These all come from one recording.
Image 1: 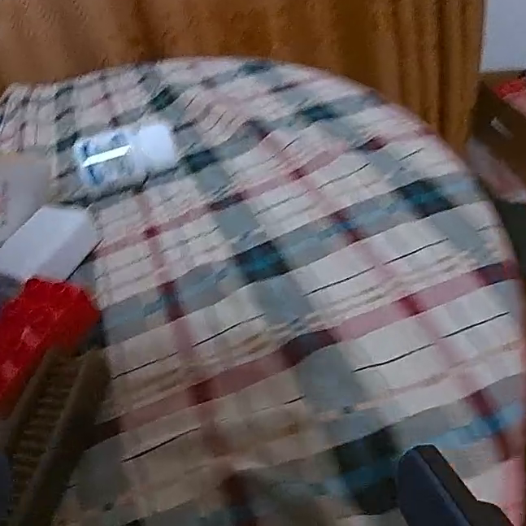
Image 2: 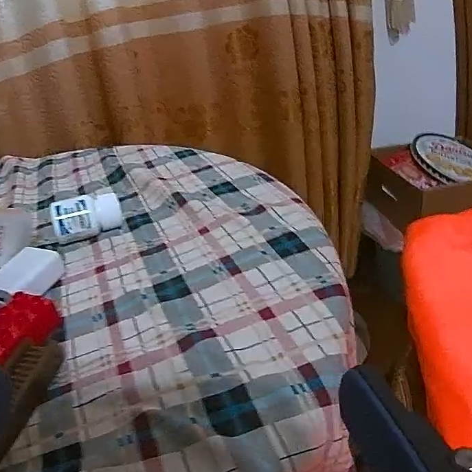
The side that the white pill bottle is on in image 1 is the left.
